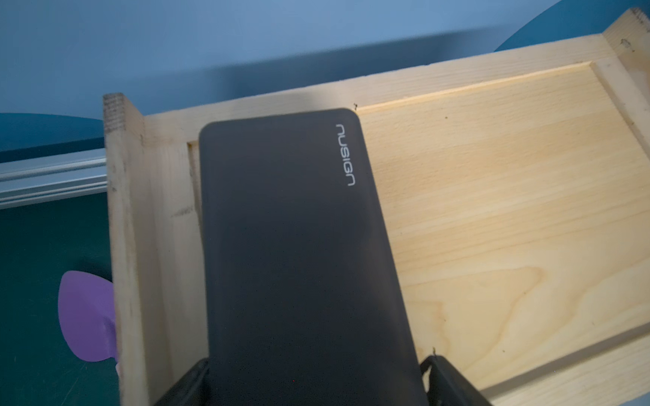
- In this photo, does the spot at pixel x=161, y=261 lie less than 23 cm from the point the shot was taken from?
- Yep
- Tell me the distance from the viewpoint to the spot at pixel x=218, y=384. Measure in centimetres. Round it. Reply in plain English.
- 7 cm or so.
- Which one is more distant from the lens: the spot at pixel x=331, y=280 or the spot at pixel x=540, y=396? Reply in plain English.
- The spot at pixel x=540, y=396 is further.
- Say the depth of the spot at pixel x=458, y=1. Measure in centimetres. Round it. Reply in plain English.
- Roughly 24 cm from the viewpoint.
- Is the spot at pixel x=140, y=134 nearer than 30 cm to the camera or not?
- Yep
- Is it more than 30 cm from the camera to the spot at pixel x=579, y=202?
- Nope
